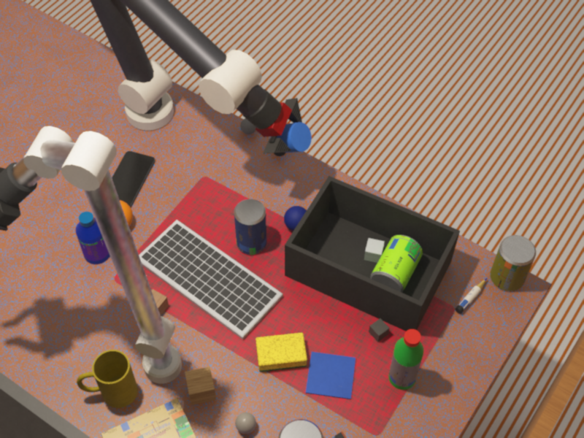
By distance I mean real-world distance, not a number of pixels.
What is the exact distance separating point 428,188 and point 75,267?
4.566ft

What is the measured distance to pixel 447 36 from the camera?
10.983 ft

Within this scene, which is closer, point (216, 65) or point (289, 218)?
point (216, 65)

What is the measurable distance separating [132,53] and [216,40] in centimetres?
138.2

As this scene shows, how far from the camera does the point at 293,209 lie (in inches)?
75.89

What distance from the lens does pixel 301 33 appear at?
334.9 cm

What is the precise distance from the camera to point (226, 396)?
173.8 cm

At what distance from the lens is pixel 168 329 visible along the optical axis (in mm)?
1657

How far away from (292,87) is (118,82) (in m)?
1.078

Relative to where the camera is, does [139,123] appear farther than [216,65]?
Yes

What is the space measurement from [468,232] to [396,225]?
3.279ft

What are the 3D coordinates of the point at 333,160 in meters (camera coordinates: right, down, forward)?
(0.141, -0.196, 3.000)

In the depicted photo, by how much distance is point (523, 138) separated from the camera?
3063mm

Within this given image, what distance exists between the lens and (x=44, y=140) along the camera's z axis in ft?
4.580

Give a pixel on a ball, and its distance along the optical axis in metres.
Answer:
(293, 217), 1.918 metres

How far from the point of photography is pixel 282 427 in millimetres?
1703

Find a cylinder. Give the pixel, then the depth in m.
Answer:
(296, 136), 1.856 m

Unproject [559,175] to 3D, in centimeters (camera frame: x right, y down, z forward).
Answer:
(89.3, -14.5, 297.1)
